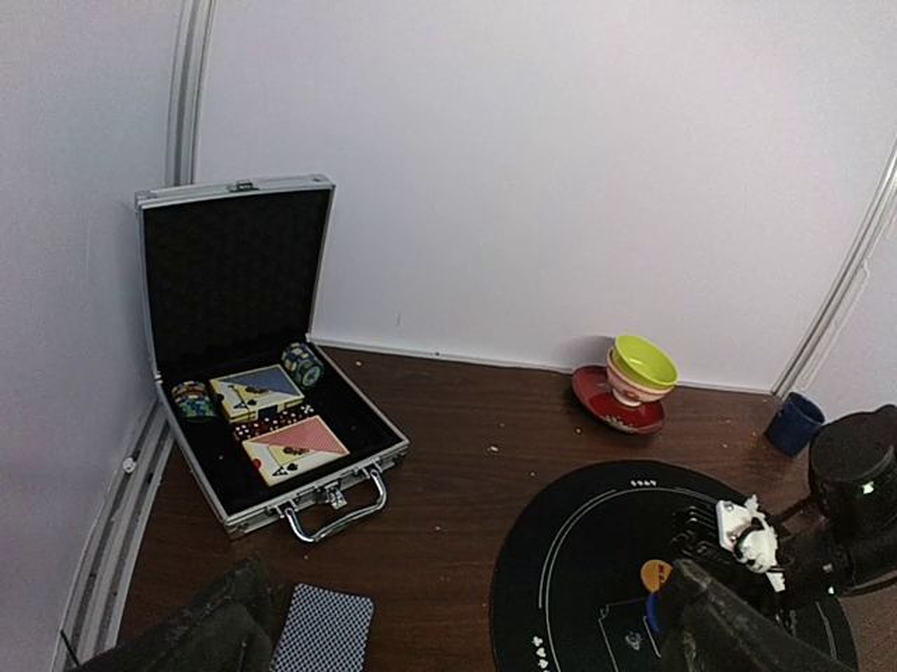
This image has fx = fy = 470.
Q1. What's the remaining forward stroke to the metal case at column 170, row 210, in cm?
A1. about 30.4 cm

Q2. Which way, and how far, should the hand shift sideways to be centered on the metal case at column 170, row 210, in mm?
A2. 260 mm left

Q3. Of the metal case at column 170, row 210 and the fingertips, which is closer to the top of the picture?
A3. the metal case at column 170, row 210

